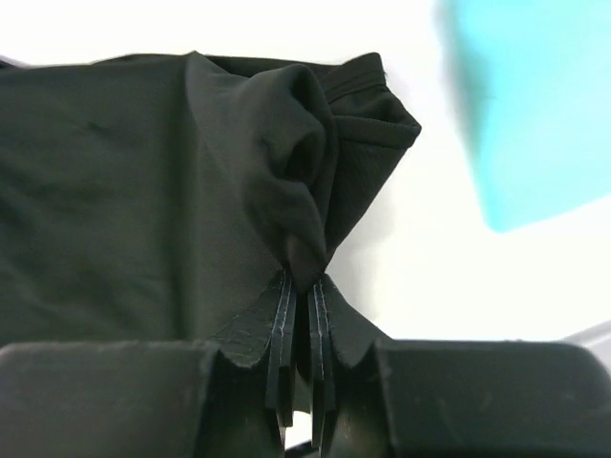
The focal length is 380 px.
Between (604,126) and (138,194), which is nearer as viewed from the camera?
(138,194)

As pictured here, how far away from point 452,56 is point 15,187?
232mm

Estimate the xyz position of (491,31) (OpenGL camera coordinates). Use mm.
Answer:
(97, 101, -191)

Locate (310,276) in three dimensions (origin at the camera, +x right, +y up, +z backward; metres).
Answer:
(0.002, -0.016, -0.123)

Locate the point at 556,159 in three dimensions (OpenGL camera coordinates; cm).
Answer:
(15.2, 4.1, -22.4)

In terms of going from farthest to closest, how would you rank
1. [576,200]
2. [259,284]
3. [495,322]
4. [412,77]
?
1. [495,322]
2. [576,200]
3. [412,77]
4. [259,284]

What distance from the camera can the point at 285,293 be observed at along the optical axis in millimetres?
112

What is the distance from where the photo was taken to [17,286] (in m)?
0.20

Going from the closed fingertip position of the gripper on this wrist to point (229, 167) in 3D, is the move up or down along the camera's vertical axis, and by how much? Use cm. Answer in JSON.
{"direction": "up", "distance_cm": 4.3}

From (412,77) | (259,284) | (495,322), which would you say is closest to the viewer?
(259,284)

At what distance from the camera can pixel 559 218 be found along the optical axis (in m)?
0.24

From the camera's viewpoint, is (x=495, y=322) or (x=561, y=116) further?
(x=495, y=322)

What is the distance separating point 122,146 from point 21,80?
0.181ft

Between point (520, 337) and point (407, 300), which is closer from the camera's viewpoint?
point (407, 300)

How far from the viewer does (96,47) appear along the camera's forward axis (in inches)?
7.02

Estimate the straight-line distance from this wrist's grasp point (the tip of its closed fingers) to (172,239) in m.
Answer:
0.07

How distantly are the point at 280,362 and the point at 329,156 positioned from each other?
0.10 meters

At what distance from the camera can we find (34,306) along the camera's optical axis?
199 mm

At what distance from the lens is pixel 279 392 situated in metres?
0.07

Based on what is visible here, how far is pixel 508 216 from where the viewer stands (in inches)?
9.24

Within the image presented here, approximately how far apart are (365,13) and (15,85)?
0.17 meters

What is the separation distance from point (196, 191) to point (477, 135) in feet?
0.52

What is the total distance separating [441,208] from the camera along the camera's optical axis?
0.23 meters

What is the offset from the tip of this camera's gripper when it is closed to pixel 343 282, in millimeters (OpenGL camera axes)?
(28, -17, -93)

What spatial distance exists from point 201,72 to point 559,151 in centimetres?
20.7

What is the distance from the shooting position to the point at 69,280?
197mm

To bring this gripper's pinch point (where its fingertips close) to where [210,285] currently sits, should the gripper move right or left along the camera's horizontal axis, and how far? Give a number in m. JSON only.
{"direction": "left", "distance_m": 0.042}
